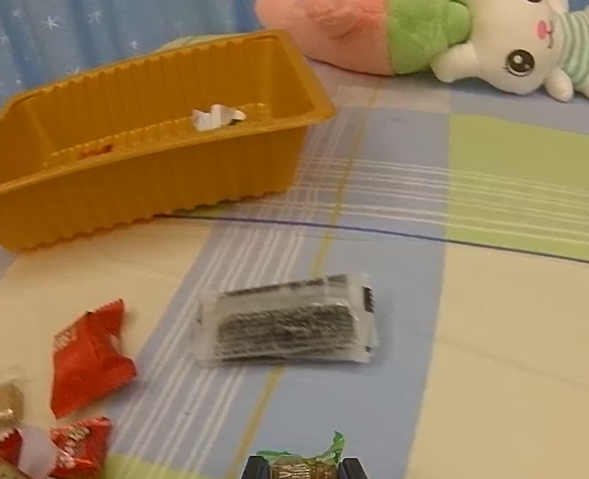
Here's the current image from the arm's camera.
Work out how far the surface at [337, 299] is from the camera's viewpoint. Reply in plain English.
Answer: It's roughly 0.251 metres from the lens.
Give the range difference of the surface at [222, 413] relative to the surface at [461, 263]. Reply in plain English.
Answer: Approximately -0.061 metres.
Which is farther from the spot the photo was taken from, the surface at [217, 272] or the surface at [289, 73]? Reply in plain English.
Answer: The surface at [289, 73] is further away.
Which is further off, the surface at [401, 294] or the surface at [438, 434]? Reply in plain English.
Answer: The surface at [401, 294] is deeper.
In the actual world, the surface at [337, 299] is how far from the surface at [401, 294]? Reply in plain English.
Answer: 0.045 metres or so.
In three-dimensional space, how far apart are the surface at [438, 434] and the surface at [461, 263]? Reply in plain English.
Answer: Around 0.114 metres, point to point.
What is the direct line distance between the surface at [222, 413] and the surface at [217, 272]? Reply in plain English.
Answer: My estimate is 0.099 metres.
